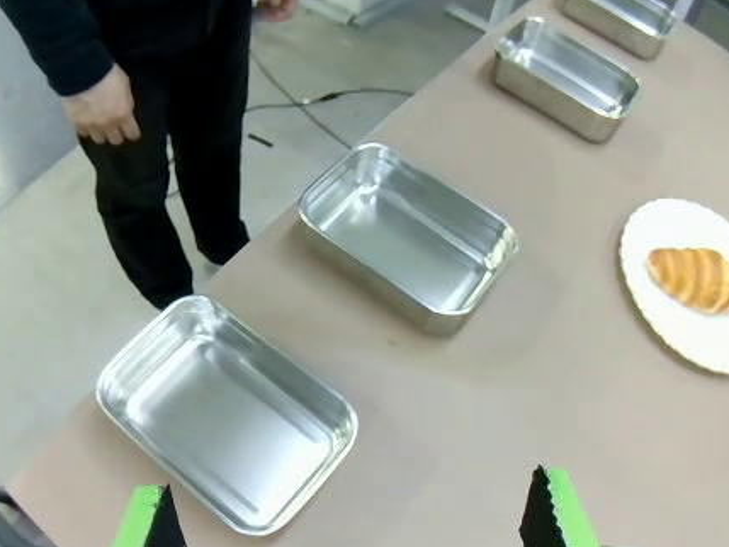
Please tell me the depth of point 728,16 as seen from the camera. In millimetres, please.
About 2886 mm from the camera.

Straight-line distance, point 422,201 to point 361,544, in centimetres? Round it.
Best guess: 34 cm.

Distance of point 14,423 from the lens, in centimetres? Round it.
It's about 133 cm away.

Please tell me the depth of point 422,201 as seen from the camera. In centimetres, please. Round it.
I'd estimate 62 cm.

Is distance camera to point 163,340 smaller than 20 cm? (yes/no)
no

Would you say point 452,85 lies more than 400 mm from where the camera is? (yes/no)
yes

